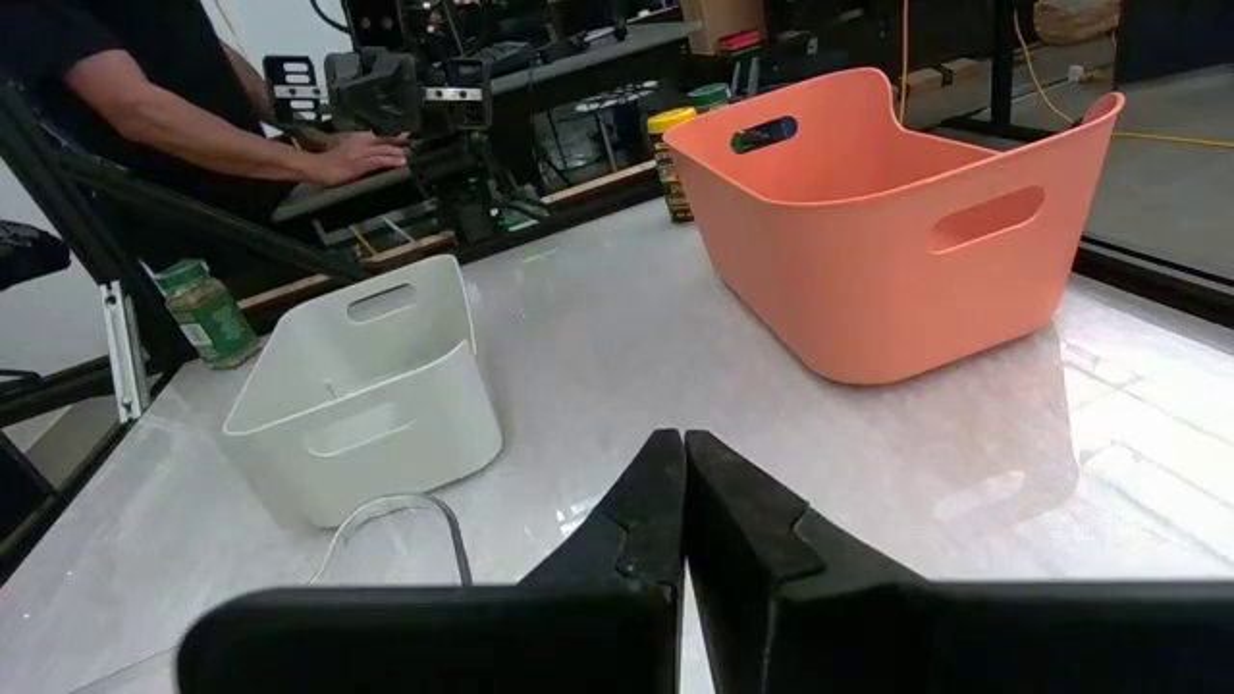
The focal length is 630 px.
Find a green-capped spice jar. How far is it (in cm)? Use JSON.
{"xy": [203, 307], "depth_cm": 62.6}
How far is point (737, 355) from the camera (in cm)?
42.0
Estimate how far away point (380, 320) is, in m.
0.510
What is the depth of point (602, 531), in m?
0.068
